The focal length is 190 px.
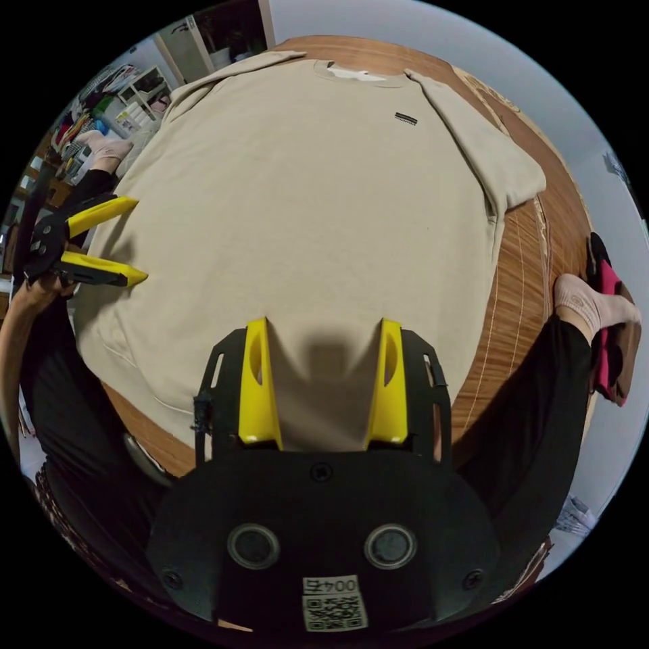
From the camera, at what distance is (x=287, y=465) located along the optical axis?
47 millimetres

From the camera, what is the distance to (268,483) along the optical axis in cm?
4.2

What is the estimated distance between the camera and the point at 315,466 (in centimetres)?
4.7

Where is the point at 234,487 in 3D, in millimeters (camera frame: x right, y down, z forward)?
(-26, 45, 40)

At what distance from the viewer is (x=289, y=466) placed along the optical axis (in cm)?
4.7

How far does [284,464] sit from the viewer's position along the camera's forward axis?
0.155 ft

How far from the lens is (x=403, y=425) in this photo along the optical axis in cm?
6.4

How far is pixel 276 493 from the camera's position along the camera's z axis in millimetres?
40

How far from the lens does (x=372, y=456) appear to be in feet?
0.162

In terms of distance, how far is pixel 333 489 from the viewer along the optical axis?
4.1 centimetres
